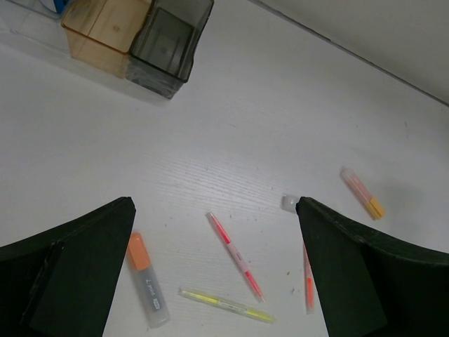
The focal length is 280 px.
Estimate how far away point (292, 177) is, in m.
0.476
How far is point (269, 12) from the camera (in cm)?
54.9
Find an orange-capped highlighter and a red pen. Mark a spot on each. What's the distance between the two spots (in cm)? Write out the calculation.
Orange-capped highlighter: at (155, 303), depth ≈ 34.0 cm
Red pen: at (220, 229), depth ≈ 39.8 cm
Offset across the image ≈ 11.3 cm
Depth offset = 39.8 - 34.0 = 5.8 cm
Straight-line distance = √(offset across the image² + depth offset²) = √(11.3² + 5.8²) = 12.7 cm
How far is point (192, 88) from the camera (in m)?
0.438
